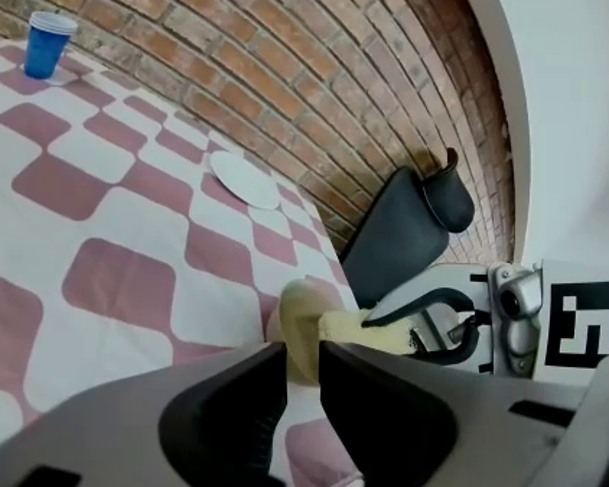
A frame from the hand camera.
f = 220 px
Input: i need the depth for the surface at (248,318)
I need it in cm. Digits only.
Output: 21.4
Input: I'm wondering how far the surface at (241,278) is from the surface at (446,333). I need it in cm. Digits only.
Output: 99.5
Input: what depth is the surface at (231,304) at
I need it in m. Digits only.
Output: 0.210
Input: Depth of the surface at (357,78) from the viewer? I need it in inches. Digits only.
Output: 17.3
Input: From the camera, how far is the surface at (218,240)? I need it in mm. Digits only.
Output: 254
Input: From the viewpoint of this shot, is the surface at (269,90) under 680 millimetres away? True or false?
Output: true
